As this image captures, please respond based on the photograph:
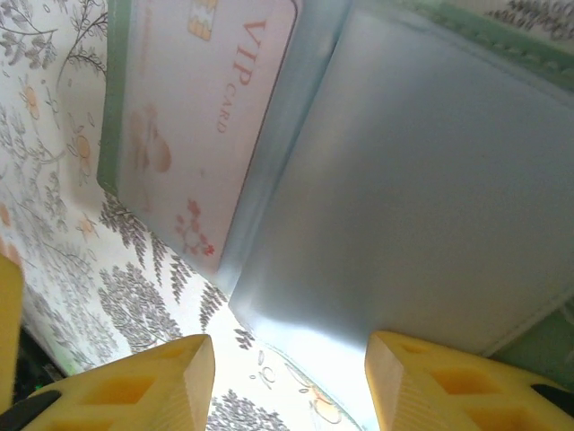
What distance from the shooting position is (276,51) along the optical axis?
0.082 metres

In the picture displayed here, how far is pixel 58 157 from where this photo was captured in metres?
0.191

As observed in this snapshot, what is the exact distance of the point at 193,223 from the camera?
4.71 inches

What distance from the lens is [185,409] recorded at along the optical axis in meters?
0.070

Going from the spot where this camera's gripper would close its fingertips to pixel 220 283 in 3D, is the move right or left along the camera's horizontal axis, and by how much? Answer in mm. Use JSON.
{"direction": "left", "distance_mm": 26}

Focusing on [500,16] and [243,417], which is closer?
[500,16]

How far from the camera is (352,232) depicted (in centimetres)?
8.5

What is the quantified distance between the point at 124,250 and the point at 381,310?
0.438 feet

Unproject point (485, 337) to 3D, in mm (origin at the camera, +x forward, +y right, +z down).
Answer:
(74, 42, 26)

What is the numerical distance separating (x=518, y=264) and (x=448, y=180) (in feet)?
0.068

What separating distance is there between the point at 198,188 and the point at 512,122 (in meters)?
0.085

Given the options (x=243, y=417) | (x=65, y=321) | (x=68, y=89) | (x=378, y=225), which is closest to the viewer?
(x=378, y=225)

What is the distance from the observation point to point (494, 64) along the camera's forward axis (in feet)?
0.198

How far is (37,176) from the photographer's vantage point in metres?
0.217

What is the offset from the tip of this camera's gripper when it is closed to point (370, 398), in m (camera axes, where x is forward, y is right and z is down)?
(0.005, 0.022, 0.016)

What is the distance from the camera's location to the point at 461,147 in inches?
2.60

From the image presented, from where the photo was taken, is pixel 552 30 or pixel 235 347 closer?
pixel 552 30

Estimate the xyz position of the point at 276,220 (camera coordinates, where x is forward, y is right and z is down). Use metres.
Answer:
(0.097, -0.004, 0.001)

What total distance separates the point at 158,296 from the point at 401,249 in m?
0.123

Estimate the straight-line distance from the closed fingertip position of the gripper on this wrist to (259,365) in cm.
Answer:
4.3

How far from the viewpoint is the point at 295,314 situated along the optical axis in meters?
0.103

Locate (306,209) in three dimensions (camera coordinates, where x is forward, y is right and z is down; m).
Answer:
(0.090, 0.004, -0.001)

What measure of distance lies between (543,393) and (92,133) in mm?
183

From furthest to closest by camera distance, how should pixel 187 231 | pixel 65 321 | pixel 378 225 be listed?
pixel 65 321, pixel 187 231, pixel 378 225

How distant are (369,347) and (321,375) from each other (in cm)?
2.3

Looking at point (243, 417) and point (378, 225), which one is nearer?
point (378, 225)

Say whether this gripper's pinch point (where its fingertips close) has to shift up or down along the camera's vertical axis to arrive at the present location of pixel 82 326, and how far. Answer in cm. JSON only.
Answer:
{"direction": "down", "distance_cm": 3.9}
